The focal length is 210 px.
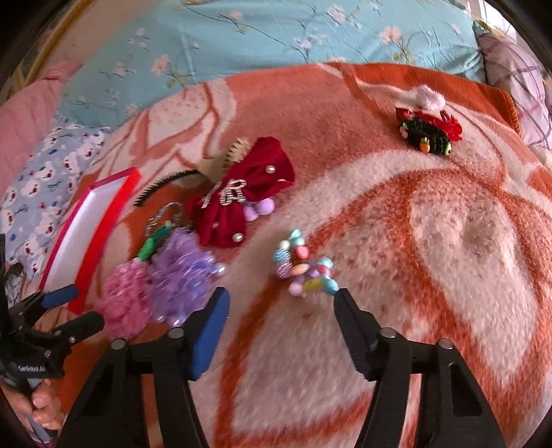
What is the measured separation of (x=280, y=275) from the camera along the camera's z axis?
0.150 m

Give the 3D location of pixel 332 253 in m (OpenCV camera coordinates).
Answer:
(0.040, 0.012, 0.159)

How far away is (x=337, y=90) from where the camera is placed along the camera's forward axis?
319 mm

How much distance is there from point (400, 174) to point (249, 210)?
155mm

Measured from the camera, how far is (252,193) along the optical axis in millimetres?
193

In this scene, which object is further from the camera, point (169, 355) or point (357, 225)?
point (357, 225)

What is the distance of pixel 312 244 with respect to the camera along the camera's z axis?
0.170 m

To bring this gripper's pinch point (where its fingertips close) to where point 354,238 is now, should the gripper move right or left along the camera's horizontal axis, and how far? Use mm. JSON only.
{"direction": "right", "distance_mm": 57}

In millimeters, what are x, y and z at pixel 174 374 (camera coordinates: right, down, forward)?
(-35, 45, 52)

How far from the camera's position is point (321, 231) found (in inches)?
6.87

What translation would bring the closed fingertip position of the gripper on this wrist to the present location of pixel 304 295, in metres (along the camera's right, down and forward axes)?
(0.015, 0.003, 0.010)

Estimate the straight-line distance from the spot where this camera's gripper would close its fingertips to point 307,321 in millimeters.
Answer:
23

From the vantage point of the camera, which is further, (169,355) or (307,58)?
(307,58)

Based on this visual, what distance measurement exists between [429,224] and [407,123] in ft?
0.476

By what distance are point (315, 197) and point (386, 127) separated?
0.154m

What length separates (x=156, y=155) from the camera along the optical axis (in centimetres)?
36.2

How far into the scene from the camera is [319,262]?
149mm

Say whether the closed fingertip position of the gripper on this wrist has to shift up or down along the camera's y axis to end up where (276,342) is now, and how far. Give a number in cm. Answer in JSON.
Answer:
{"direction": "down", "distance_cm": 2.9}

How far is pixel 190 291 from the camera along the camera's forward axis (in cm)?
14.6

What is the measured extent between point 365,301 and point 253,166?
147 millimetres

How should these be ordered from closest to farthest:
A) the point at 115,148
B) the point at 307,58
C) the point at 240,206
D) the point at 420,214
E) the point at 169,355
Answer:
the point at 169,355
the point at 420,214
the point at 240,206
the point at 307,58
the point at 115,148

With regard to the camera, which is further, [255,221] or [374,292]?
[255,221]

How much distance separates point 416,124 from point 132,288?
0.370 metres

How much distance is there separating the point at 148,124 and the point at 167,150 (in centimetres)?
18.4

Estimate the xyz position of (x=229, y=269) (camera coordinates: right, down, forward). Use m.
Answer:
(-0.042, 0.027, 0.175)

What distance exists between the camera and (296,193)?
0.206 metres

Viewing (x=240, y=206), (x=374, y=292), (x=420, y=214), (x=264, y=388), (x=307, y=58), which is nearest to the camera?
(x=264, y=388)
